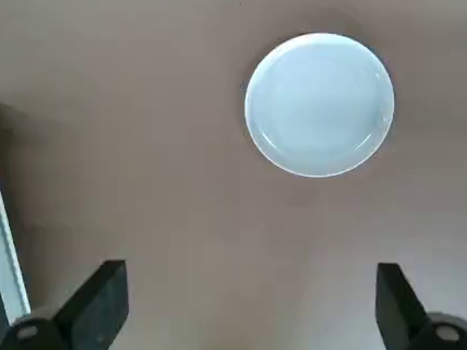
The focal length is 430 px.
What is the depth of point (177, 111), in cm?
54.8
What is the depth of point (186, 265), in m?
0.62
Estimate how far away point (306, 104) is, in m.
0.54
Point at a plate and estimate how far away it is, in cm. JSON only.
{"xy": [320, 93], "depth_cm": 53.7}
